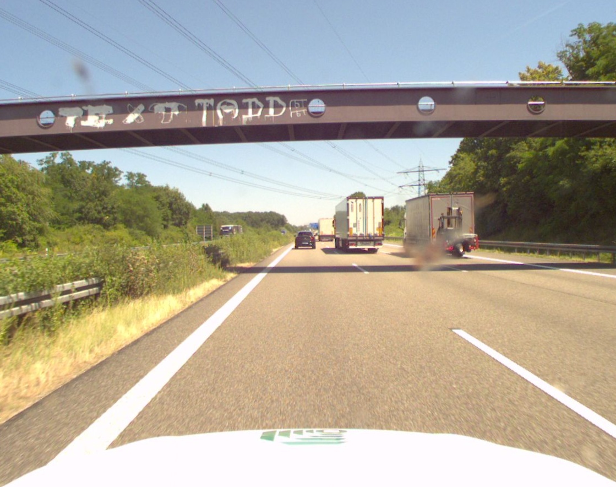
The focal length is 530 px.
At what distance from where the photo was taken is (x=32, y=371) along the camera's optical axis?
5.71 m

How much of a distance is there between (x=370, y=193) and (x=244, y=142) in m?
15.5

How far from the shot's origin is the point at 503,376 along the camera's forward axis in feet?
18.7

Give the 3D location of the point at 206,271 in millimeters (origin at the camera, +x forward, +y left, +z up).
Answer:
(18221, 3491, -930)

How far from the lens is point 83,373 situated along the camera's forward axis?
237 inches

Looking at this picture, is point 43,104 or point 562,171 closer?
point 43,104

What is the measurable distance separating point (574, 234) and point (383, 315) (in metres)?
31.6

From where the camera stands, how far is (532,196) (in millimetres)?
41083

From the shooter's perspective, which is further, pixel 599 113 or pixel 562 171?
pixel 562 171

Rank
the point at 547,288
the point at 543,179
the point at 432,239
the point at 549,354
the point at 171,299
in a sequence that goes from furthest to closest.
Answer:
the point at 543,179
the point at 432,239
the point at 547,288
the point at 171,299
the point at 549,354

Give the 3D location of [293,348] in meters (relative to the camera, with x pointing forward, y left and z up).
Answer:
(7.22, 0.21, -1.38)

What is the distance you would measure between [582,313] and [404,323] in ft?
11.6

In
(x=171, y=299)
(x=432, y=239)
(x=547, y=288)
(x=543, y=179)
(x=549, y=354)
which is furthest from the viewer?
(x=543, y=179)

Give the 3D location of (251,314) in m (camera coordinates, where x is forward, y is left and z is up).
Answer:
(10.16, 1.07, -1.33)

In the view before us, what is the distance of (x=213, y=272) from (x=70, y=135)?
7.71 metres

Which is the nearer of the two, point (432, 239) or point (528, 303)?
point (528, 303)

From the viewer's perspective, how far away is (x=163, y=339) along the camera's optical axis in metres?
7.83

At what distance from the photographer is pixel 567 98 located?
63.6 ft

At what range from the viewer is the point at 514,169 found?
47668 mm

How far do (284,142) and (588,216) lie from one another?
74.3ft

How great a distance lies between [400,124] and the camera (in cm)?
1995

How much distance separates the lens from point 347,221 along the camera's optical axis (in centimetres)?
3623

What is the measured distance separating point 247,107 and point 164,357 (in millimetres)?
14130
